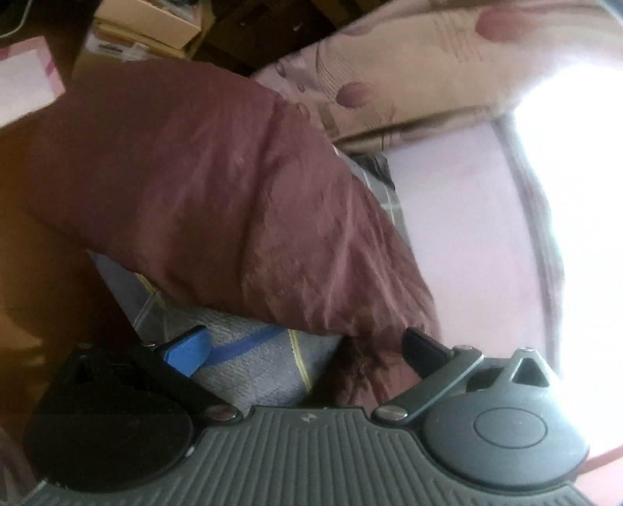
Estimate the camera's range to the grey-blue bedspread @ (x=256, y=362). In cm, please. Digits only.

18.9

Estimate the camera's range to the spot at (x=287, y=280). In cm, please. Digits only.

15.8

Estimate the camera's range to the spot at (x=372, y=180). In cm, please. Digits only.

52.6

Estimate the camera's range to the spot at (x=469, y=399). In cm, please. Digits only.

6.1

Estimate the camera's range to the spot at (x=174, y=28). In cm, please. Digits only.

50.0

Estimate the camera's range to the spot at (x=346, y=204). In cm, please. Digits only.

22.2

